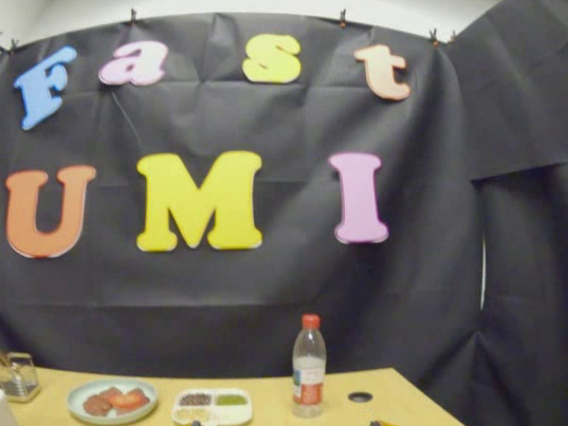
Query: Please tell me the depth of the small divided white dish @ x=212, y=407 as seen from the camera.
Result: 539 mm.
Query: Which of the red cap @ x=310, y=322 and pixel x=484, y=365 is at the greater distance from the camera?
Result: Pixel x=484, y=365.
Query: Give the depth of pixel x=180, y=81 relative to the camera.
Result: 985 mm.
